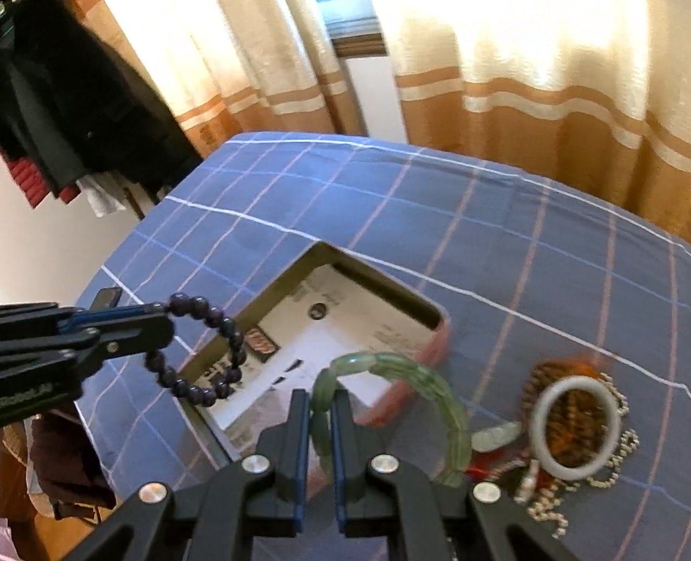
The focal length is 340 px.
What distance is the spot at pixel (414, 397) from the camera at (m)? Tell me briefly.

Estimated at 0.247 m.

What distance is the spot at pixel (313, 558) from the camera at (m)? Tell me briefly.

Estimated at 0.182 m.

What distance is the spot at pixel (190, 224) from the camera at (m)? Tell me briefly.

Estimated at 0.483 m.

What distance is the spot at pixel (594, 342) from the camera at (m)? Tell me briefly.

Estimated at 0.228 m.

What distance is the spot at pixel (428, 128) from the camera at (m)? Tell me briefly.

Estimated at 0.735 m.

